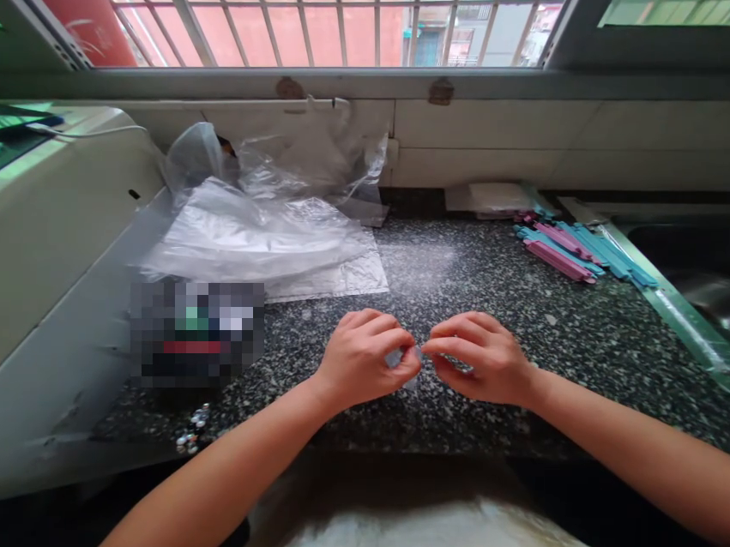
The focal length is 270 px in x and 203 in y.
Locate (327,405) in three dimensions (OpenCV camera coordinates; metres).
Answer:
(-0.031, 0.147, 0.225)

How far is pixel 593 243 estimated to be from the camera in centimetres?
43.8

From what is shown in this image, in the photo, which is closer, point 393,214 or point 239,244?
point 239,244

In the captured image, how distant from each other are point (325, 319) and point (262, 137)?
1.319 feet

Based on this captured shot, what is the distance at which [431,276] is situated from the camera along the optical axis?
0.41 m

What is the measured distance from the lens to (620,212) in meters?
0.51

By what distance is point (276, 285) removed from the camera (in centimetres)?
41.2

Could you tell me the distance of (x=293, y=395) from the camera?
24.1cm

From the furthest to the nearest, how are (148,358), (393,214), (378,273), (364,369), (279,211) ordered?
(393,214) → (279,211) → (378,273) → (148,358) → (364,369)

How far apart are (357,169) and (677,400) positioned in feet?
1.97

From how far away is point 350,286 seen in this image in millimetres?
402

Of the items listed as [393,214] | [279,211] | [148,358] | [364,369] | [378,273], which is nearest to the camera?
[364,369]

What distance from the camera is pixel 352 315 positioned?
266mm

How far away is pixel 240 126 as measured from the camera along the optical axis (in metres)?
0.48

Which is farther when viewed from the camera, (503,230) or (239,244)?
(503,230)

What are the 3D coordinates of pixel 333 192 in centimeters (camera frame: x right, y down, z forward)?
(-5.9, -20.6, 52.8)

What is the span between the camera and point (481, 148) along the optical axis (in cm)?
50.9

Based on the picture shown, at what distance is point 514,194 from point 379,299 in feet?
1.27

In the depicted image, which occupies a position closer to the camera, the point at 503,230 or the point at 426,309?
the point at 426,309

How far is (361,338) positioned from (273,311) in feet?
0.62

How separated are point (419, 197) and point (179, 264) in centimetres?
46.0

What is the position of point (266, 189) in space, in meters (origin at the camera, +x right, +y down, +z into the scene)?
(-0.165, -0.189, 0.469)

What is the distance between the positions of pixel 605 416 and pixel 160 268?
550 millimetres
